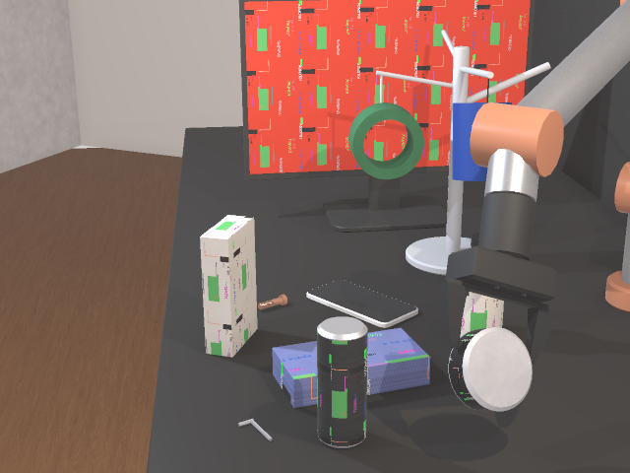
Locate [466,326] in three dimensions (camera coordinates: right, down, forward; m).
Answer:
(0.200, 0.119, 1.246)

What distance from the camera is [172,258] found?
1.554m

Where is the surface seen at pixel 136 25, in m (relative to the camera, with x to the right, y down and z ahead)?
(-0.995, -1.176, 5.244)

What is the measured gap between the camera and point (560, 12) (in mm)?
2013

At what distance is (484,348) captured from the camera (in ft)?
3.123

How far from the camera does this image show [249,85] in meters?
1.641

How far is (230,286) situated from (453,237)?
472mm

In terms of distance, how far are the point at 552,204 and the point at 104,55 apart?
160.07 inches

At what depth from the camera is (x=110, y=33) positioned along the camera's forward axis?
5.335 m

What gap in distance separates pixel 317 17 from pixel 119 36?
393.2cm

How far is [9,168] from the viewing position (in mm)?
5143

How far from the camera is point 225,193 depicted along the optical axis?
190.2 cm

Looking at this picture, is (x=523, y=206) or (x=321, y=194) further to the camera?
(x=321, y=194)

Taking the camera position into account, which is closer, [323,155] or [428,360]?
[428,360]

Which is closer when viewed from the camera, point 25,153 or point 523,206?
point 523,206

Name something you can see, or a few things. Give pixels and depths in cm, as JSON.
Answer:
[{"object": "phone", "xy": [362, 304], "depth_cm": 135.2}]

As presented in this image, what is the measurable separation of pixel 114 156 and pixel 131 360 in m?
2.641

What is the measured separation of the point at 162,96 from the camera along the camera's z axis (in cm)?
531.3
